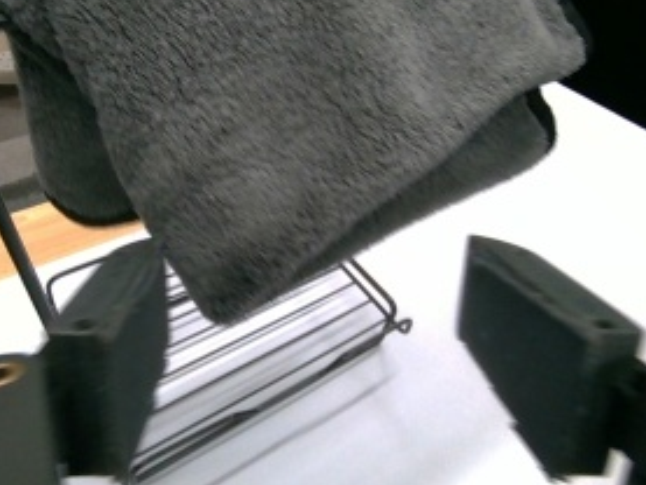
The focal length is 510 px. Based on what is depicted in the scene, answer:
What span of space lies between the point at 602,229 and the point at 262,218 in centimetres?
48.1

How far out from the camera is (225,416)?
32.0cm

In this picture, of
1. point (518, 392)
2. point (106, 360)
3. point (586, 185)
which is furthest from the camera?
point (586, 185)

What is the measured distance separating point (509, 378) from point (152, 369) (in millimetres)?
60

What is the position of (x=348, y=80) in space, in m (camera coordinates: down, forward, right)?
(-0.041, 0.128, 0.006)

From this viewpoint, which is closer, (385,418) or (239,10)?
(239,10)

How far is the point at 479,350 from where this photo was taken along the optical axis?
9.7 centimetres

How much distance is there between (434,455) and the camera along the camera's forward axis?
0.33 meters

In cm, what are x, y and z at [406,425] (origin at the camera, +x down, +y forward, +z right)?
(11.9, 33.7, 5.3)

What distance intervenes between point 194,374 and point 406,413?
14.4 centimetres

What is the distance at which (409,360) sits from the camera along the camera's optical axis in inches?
14.66

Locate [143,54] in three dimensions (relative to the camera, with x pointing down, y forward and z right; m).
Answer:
(-0.042, 0.110, -0.041)

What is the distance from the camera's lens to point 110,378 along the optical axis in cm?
6.6

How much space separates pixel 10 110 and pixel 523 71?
177.8cm

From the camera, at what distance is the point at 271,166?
120mm

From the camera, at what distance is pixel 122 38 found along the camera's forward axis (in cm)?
10.8

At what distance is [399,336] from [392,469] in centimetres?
9.9

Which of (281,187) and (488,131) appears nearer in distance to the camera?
(281,187)

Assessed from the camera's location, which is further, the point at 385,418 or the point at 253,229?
the point at 385,418

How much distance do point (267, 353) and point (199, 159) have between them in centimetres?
26.2

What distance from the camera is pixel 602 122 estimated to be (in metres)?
0.66

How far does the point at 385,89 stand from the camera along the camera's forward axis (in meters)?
0.13

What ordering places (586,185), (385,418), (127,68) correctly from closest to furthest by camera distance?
(127,68)
(385,418)
(586,185)
